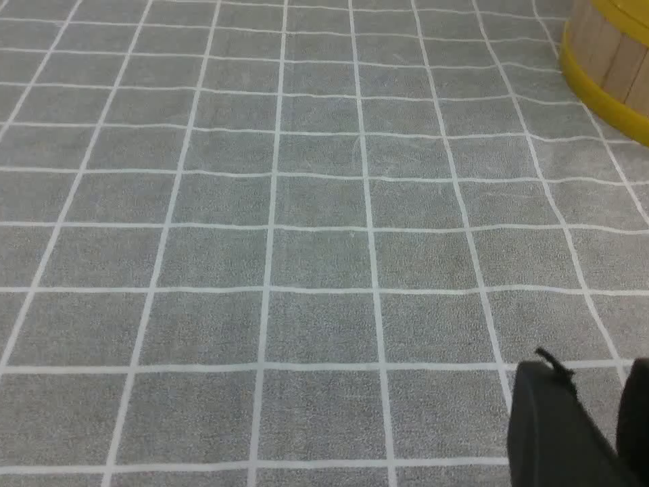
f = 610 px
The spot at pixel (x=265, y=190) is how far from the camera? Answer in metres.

0.316

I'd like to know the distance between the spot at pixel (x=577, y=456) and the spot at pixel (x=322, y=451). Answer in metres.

0.146

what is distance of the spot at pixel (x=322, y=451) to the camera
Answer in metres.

0.218

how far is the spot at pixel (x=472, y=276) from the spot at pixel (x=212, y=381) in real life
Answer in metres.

0.125

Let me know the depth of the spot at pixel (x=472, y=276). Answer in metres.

0.280

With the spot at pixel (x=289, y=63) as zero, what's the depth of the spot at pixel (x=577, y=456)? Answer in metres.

-0.320

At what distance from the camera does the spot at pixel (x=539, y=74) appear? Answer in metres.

0.408

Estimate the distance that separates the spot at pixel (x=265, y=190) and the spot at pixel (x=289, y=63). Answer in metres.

0.126

